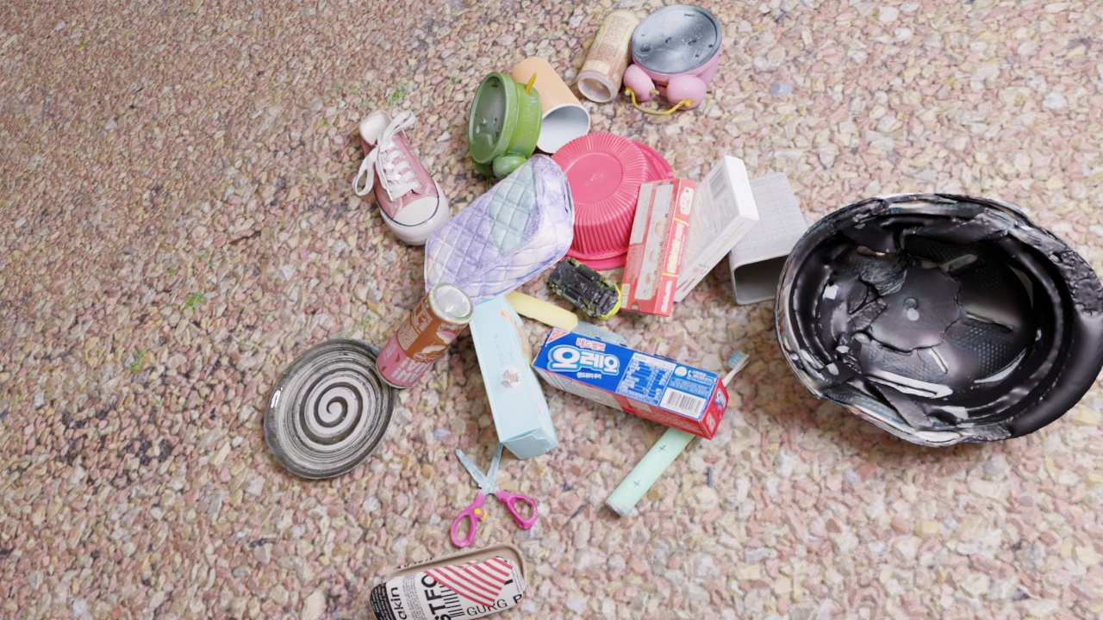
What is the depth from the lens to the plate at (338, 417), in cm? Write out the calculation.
Edges: (330, 340), (330, 477)
Real size across the view ≈ 16.9 cm
Size in pixels = 477 - 340 = 137 px
Focal length ≈ 790 px
Depth = focal length × real size / size in pixels = 790 × 16.9 / 137 = 97.5 cm
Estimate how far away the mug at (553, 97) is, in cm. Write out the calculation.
Edges: (528, 57), (560, 148)
Real size across the view ≈ 12.9 cm
Size in pixels = √((560 - 528)² + (148 - 57)²) = 96 px
Depth = focal length × real size / size in pixels = 790 × 12.9 / 96 = 106.2 cm
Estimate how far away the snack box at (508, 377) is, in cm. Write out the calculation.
Edges: (486, 299), (532, 456)
Real size across the view ≈ 18.5 cm
Size in pixels = √((532 - 486)² + (456 - 299)²) = 164 px
Depth = focal length × real size / size in pixels = 790 × 18.5 / 164 = 89.1 cm
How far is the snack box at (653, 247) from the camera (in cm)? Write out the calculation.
Edges: (670, 178), (644, 314)
Real size across the view ≈ 15.6 cm
Size in pixels = √((670 - 644)² + (314 - 178)²) = 138 px
Depth = focal length × real size / size in pixels = 790 × 15.6 / 138 = 89.3 cm
